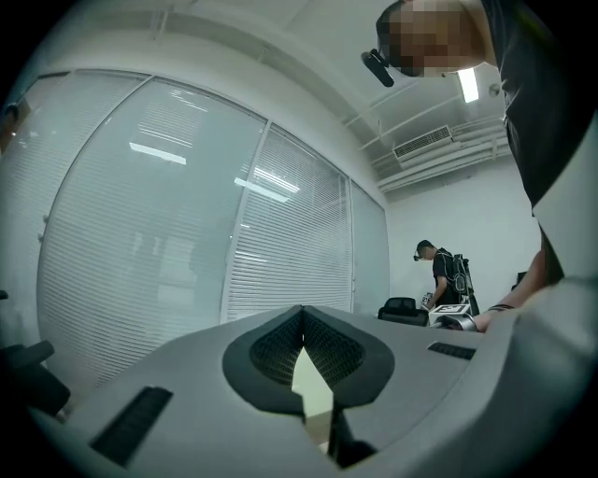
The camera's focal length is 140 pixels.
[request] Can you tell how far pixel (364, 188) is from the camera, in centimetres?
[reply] That's 175 centimetres.
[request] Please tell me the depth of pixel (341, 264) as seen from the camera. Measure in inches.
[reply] Somewhere near 46 inches.
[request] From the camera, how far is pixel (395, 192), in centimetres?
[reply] 221 centimetres, roughly.
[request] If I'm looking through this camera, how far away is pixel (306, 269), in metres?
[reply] It's about 0.94 metres away.
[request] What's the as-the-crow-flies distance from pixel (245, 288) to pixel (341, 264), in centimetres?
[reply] The distance is about 82 centimetres.
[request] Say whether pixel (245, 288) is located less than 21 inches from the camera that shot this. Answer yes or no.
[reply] no
